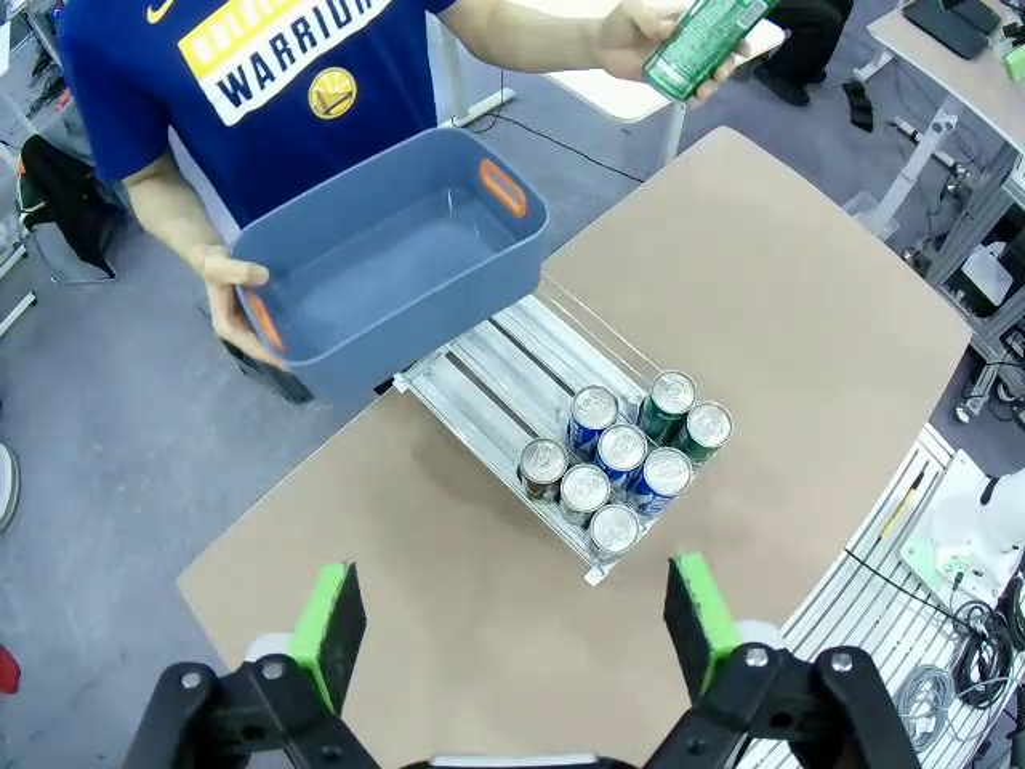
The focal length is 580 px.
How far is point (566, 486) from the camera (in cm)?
59.9
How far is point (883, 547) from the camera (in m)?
0.78
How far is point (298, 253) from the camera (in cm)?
60.7
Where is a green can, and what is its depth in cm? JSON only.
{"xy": [707, 428], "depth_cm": 59.4}
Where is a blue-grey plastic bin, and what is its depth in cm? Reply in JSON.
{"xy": [410, 247], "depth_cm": 64.0}
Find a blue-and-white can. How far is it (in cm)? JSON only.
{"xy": [663, 479], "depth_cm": 57.6}
